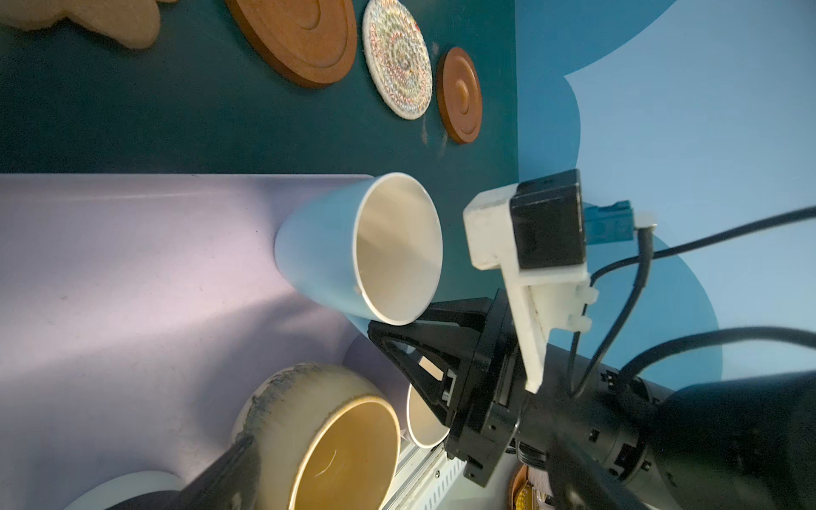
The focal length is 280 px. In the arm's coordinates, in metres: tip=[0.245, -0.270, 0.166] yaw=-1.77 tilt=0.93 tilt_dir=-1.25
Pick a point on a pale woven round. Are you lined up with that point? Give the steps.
Pale woven round: at (398, 60)
Where the gripper would land if lowered vertically: (229, 354)
Offset right in the image ≈ 0.159 m
Offset up in the image ≈ 0.249 m
Image right, in the arm's axes = (cos(yaw), sin(yaw)) = (cos(-1.77), sin(-1.77)) = (-0.198, -0.980)
Image up, in the arm's axes = (-sin(yaw), cos(yaw)) = (0.980, -0.198)
Move = offset right * image right + offset up * image up = 0.159 * (-0.198, -0.980) + 0.249 * (0.980, -0.198) = (0.213, -0.205) m
New position = tip + move = (0.245, -0.270) + (0.213, -0.205) = (0.458, -0.475) m
Distance to move = sqrt(0.213^2 + (-0.205)^2) = 0.296 m
Lined up (within 0.02 m)? 0.296 >= 0.02, so no
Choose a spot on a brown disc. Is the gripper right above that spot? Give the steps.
Brown disc: at (301, 34)
Where the gripper would land if lowered vertically: (229, 354)
Offset right in the image ≈ 0.052 m
Offset up in the image ≈ 0.216 m
Image right, in the arm's axes = (cos(yaw), sin(yaw)) = (cos(-1.77), sin(-1.77)) = (-0.198, -0.980)
Image up, in the arm's axes = (-sin(yaw), cos(yaw)) = (0.980, -0.198)
Move = offset right * image right + offset up * image up = 0.052 * (-0.198, -0.980) + 0.216 * (0.980, -0.198) = (0.201, -0.094) m
New position = tip + move = (0.245, -0.270) + (0.201, -0.094) = (0.446, -0.364) m
Distance to move = sqrt(0.201^2 + (-0.094)^2) = 0.222 m
Lined up (within 0.02 m)? 0.222 >= 0.02, so no
